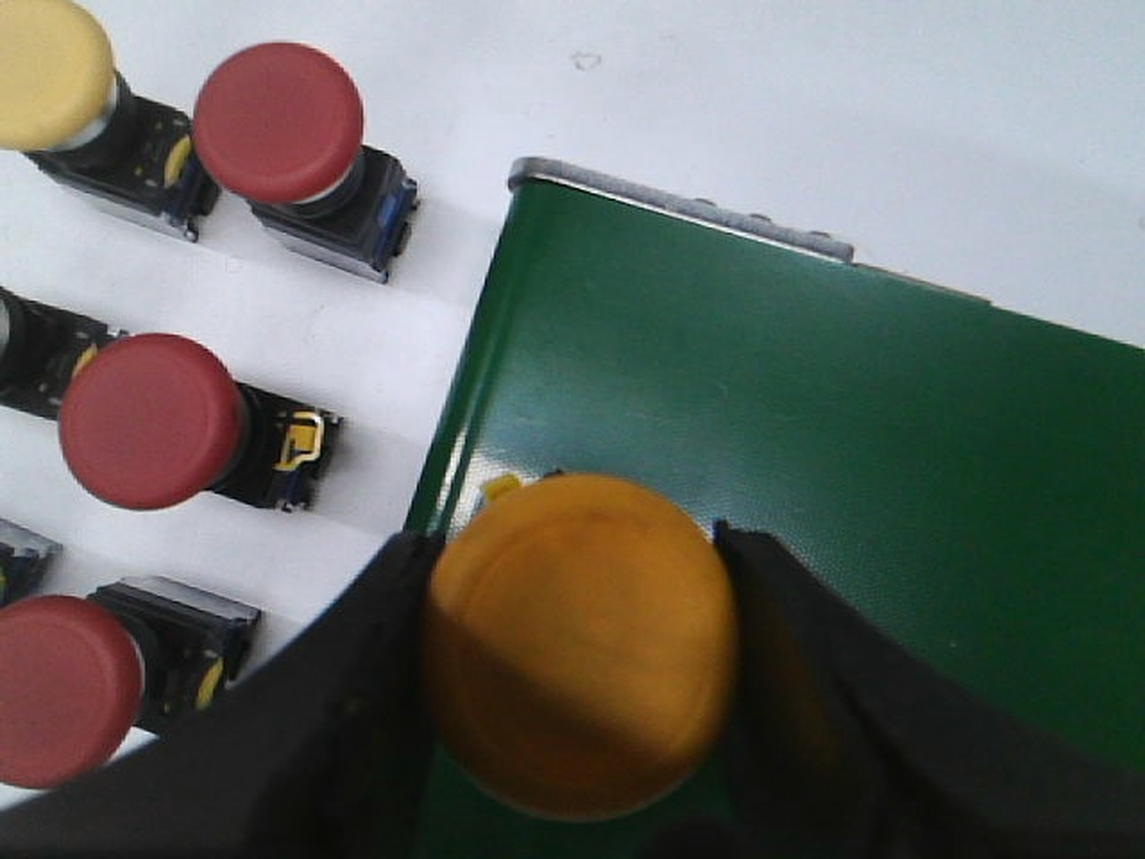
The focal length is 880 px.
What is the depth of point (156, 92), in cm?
27.7
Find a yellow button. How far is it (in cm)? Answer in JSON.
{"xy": [578, 634], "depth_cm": 10.1}
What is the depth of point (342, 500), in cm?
25.8
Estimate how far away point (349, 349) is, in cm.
26.6
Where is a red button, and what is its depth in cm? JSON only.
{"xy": [279, 120], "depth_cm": 19.7}
